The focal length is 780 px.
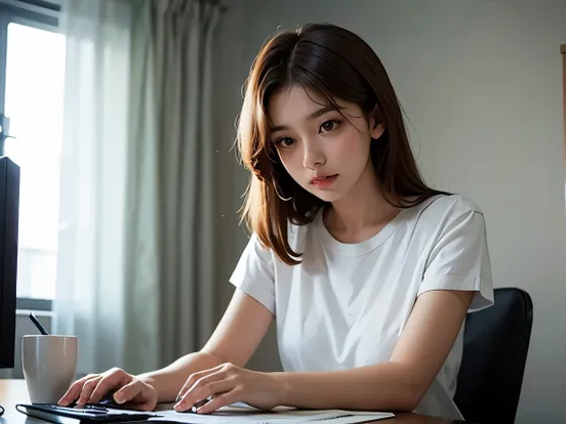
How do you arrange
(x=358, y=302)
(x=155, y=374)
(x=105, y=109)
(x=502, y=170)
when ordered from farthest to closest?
(x=105, y=109)
(x=502, y=170)
(x=358, y=302)
(x=155, y=374)

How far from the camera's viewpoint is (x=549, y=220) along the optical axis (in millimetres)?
2375

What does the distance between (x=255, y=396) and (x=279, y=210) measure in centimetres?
60

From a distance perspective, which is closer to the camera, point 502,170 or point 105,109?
point 502,170

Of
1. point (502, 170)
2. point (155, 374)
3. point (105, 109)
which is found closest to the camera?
point (155, 374)

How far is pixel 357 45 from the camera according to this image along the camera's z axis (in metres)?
1.29

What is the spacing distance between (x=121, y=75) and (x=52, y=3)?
39 centimetres

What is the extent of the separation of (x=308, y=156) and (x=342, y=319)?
32 centimetres

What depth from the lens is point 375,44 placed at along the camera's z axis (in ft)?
9.83

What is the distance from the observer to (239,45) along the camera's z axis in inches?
140

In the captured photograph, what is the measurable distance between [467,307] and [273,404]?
0.42 m

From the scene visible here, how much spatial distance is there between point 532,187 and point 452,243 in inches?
49.9

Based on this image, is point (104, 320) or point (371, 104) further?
point (104, 320)

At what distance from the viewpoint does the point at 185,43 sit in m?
3.32

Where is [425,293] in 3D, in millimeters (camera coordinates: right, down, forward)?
(225, 129, 1239)

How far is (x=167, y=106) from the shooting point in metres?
3.21

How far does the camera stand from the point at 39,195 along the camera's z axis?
293 cm

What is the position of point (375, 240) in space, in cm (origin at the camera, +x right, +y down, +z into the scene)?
(17, 5, 143)

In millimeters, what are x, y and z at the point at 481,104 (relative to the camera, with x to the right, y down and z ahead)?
(658, -356, 2602)

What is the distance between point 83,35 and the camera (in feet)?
9.92

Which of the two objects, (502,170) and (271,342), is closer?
(502,170)

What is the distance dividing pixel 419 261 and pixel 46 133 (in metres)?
2.08

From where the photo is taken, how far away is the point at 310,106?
1.27 m
